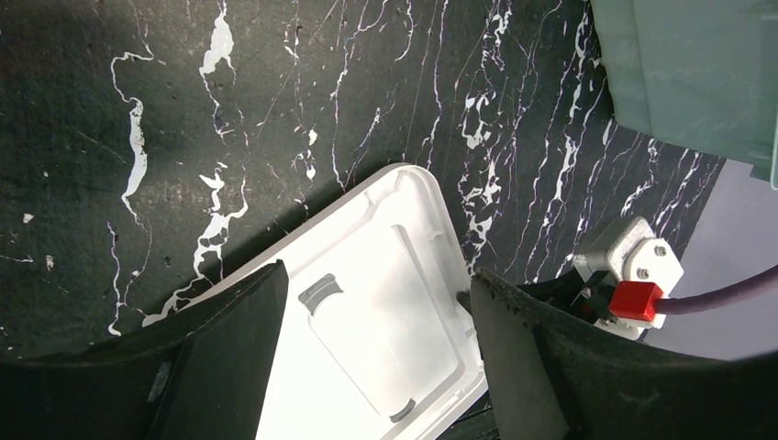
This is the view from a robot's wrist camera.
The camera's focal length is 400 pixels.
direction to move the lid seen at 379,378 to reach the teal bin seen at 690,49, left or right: right
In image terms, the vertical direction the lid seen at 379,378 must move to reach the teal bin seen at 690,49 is up.
